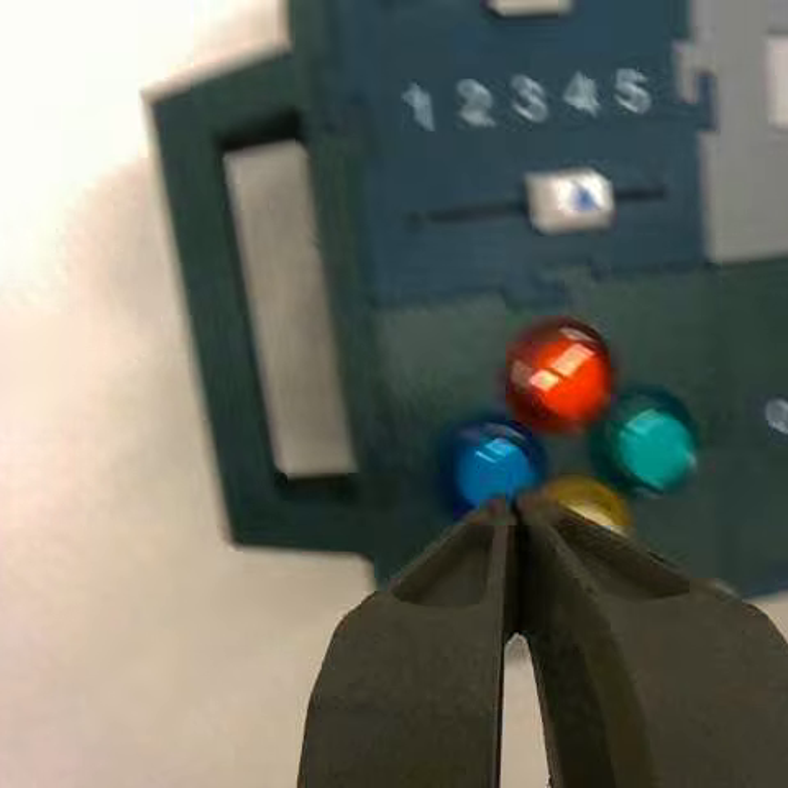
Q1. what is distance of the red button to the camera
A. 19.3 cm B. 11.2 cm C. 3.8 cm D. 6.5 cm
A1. A

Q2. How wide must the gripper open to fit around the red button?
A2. 2.9 cm

